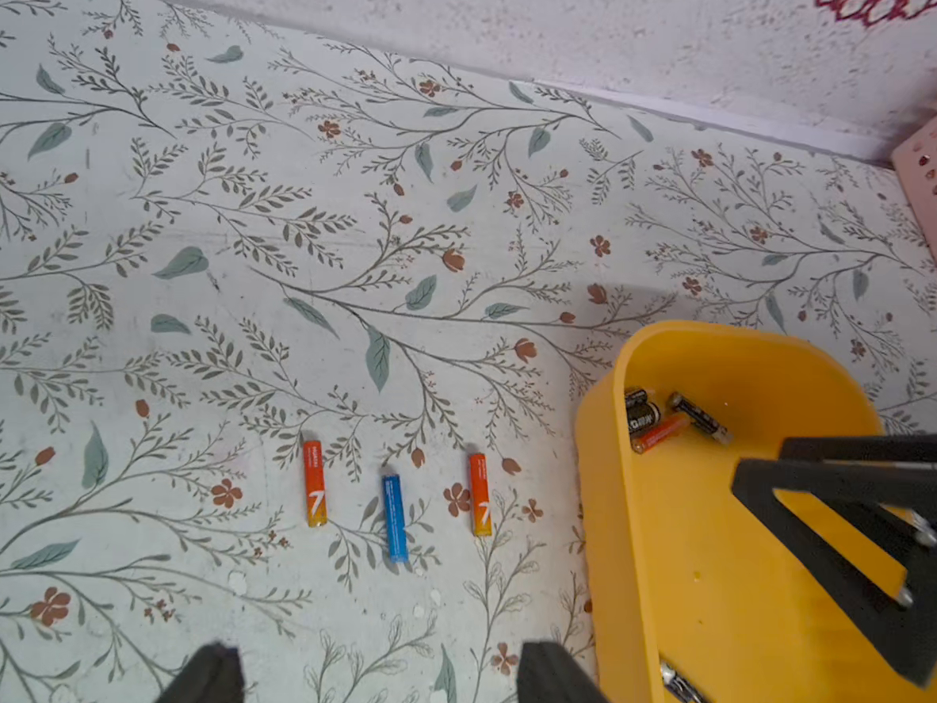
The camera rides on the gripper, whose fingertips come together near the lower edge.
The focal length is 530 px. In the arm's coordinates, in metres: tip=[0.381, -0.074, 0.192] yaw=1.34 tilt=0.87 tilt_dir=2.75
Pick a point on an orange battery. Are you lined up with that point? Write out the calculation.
Orange battery: at (315, 483)
Spot straight below the gripper: (328, 628)
Offset right in the image ≈ -0.010 m
Offset up in the image ≈ 0.065 m
Image right, in the arm's axes = (cos(yaw), sin(yaw)) = (cos(1.34), sin(1.34)) = (0.229, 0.973)
Image up, in the arm's axes = (-sin(yaw), cos(yaw)) = (-0.973, 0.229)
Move = offset right * image right + offset up * image up = -0.010 * (0.229, 0.973) + 0.065 * (-0.973, 0.229) = (-0.066, 0.005) m
Target = tip + move = (0.381, -0.074) + (-0.066, 0.005) = (0.315, -0.069) m
Distance to move = sqrt((-0.066)^2 + 0.005^2) = 0.066 m
Lined up (within 0.02 m)? 0.066 >= 0.02, so no
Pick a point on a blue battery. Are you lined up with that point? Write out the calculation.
Blue battery: at (393, 519)
Spot straight below the gripper: (328, 628)
Offset right in the image ≈ 0.031 m
Offset up in the image ≈ 0.049 m
Image right, in the arm's axes = (cos(yaw), sin(yaw)) = (cos(1.34), sin(1.34)) = (0.229, 0.973)
Image up, in the arm's axes = (-sin(yaw), cos(yaw)) = (-0.973, 0.229)
Move = offset right * image right + offset up * image up = 0.031 * (0.229, 0.973) + 0.049 * (-0.973, 0.229) = (-0.041, 0.041) m
Target = tip + move = (0.381, -0.074) + (-0.041, 0.041) = (0.340, -0.033) m
Distance to move = sqrt((-0.041)^2 + 0.041^2) = 0.058 m
Lined up (within 0.02 m)? 0.058 >= 0.02, so no
